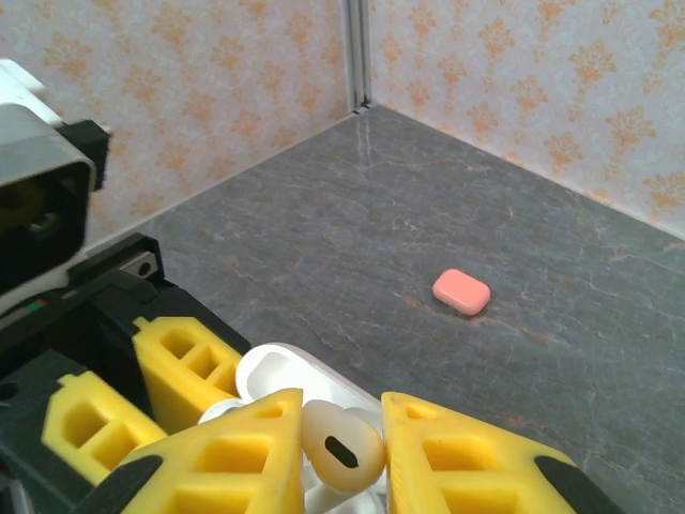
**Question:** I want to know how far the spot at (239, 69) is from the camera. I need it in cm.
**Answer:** 69.5 cm

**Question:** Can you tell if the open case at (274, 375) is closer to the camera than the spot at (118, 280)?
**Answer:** yes

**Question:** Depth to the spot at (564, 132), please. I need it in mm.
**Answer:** 593 mm

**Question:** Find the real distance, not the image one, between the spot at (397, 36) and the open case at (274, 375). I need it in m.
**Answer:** 0.757 m

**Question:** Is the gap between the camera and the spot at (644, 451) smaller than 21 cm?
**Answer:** no

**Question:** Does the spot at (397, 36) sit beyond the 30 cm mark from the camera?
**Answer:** yes

